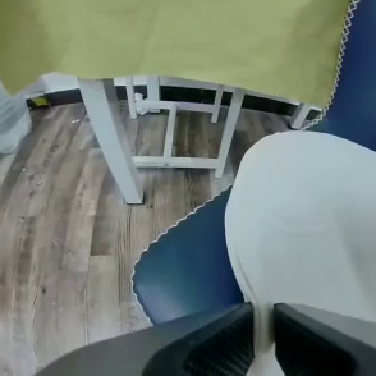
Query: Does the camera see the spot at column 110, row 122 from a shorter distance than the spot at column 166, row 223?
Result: yes
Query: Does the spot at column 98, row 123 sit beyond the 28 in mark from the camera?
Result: no
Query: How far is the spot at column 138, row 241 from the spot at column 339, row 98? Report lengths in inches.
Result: 27.2
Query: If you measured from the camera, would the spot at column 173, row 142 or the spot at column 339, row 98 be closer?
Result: spot at column 339, row 98
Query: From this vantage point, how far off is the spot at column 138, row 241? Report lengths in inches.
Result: 26.8
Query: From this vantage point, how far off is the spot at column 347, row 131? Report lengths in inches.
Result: 9.8
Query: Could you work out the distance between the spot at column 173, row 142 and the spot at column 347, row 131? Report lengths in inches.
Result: 29.4
